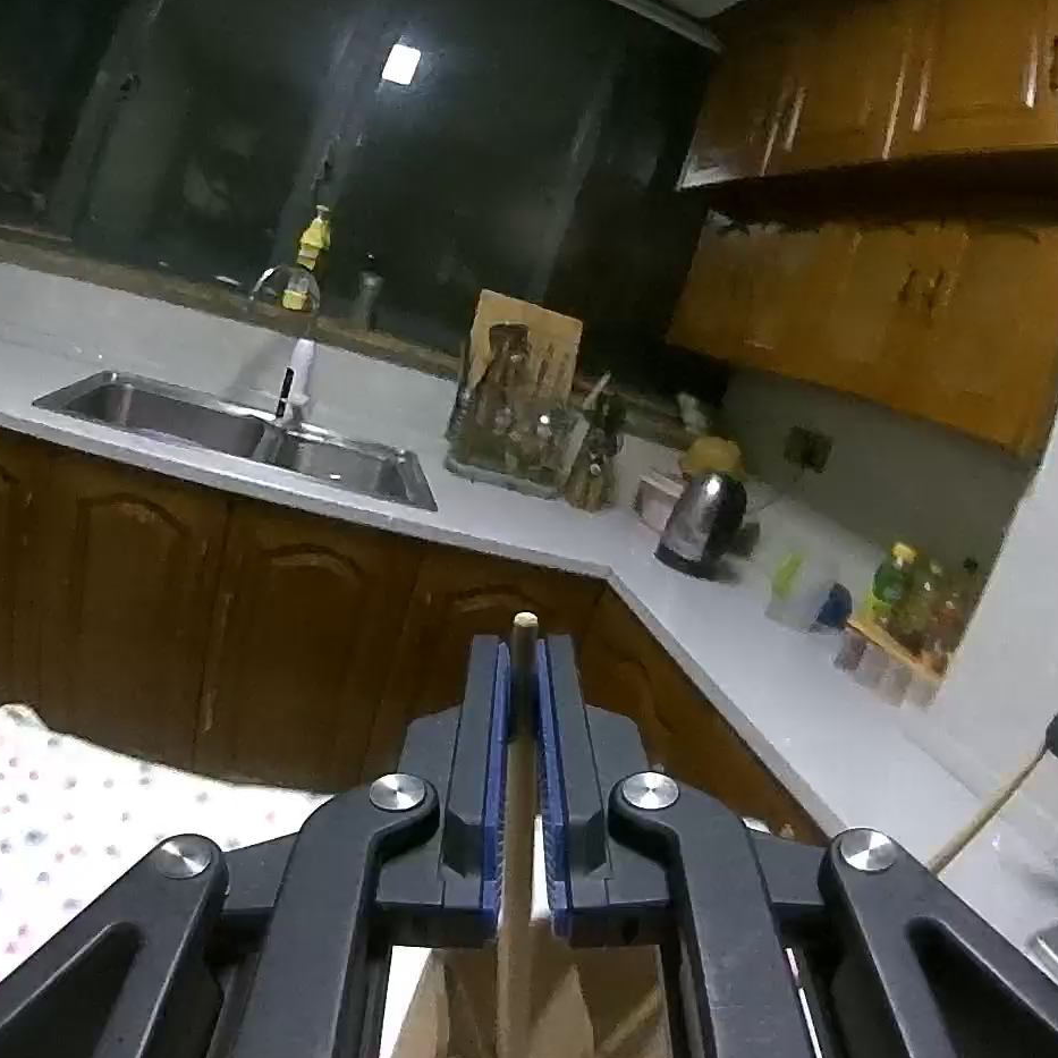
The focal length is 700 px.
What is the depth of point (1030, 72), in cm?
74.5
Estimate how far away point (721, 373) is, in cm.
214.0
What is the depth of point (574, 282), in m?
1.947
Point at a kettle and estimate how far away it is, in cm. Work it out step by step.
Position in the image: (709, 513)
Opposite edges: (674, 508), (737, 536)
Apparent size = √((737 - 674)² + (536 - 508)²) = 69 px
Physical size ≈ 15.7 cm
Distance = focal length · physical size / apparent size = 700 · 15.7 / 69 = 159.3 cm
